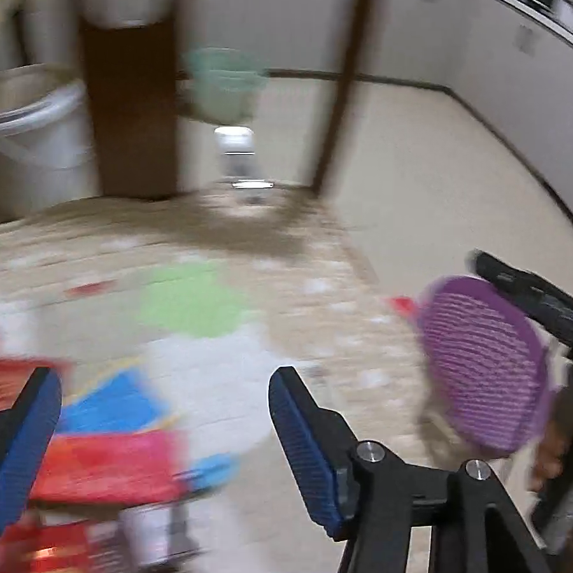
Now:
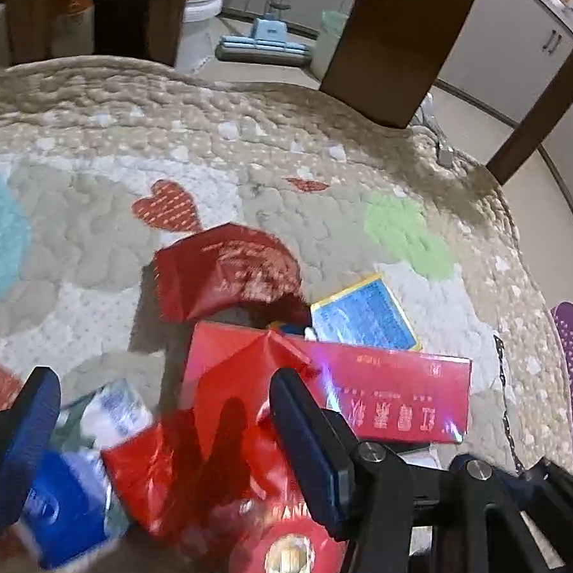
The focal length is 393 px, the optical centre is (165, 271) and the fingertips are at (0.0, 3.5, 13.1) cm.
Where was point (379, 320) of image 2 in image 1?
[126, 401]
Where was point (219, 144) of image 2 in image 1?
[15, 278]
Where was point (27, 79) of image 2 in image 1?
out of view
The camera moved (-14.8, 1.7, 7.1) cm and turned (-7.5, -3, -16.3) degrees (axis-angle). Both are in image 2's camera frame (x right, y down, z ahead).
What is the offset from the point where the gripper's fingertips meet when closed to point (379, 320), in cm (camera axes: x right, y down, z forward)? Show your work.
Same point in image 1: (126, 401)
Lens distortion: too large to triangulate
Estimated depth ≈ 19.3 cm
Right of the camera ≈ 11.8 cm
Down from the camera ≈ 2.7 cm
From the fingertips = (right, down, depth) − fingertips = (11.8, 2.7, 19.3) − (0.0, 3.5, 13.1) = (11.8, -0.8, 6.2) cm
Between the fingers? no
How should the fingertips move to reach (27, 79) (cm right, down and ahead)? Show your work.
Same point in image 1: out of view, so can't triangulate
Estimated depth ≈ 24.0 cm
Right of the camera ≈ -9.8 cm
Down from the camera ≈ -13.5 cm
From the fingertips = (right, down, depth) − fingertips = (-9.8, -13.5, 24.0) − (0.0, 3.5, 13.1) = (-9.8, -17.0, 10.9) cm
Between the fingers? no
